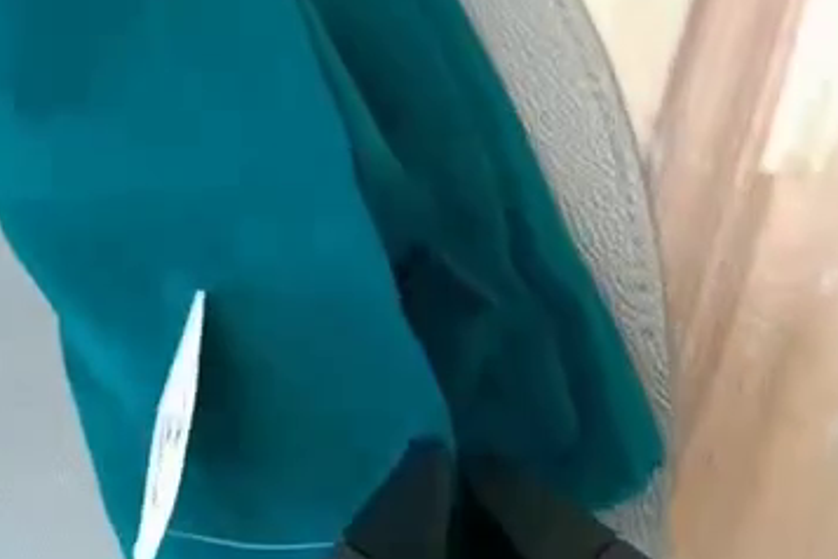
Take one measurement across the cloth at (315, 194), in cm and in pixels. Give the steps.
True size ≈ 10.8 cm
Edge pixels: (45, 294), (516, 120)
Apparent size = √((516 − 45)² + (294 − 120)²) = 502 px
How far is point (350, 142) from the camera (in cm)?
14.4
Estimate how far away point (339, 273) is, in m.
0.143
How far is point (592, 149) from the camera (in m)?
0.140
